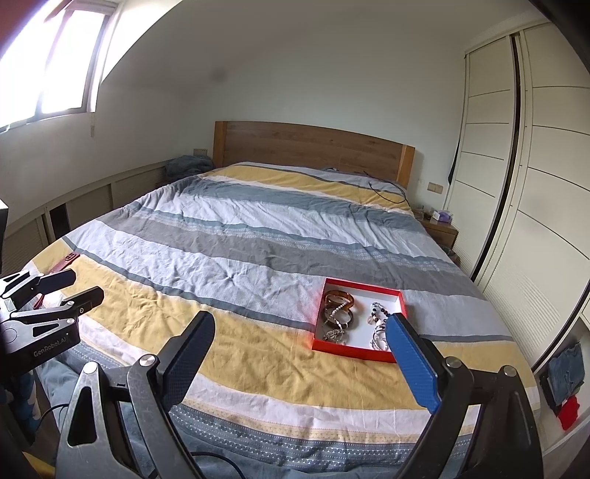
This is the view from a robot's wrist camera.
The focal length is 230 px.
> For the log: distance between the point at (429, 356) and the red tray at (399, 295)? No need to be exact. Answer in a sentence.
Taking depth into account, the point at (429, 356) and the red tray at (399, 295) are 0.5 meters apart.
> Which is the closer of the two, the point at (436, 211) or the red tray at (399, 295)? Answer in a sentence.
The nearer to the camera, of the point at (436, 211) and the red tray at (399, 295), is the red tray at (399, 295).
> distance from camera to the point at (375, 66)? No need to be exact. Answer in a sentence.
The point at (375, 66) appears at a camera distance of 1.5 meters.
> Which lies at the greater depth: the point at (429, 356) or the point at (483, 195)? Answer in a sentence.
Of the point at (429, 356) and the point at (483, 195), the more remote from the camera is the point at (483, 195).
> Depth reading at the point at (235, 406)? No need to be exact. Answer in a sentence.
The distance between the lens and the point at (235, 406) is 0.3 meters.
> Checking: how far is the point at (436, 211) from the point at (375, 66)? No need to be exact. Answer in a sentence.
The distance of the point at (436, 211) from the point at (375, 66) is about 1.5 meters.
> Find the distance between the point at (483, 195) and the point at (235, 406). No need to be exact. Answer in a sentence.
The distance from the point at (483, 195) to the point at (235, 406) is 2.0 meters.
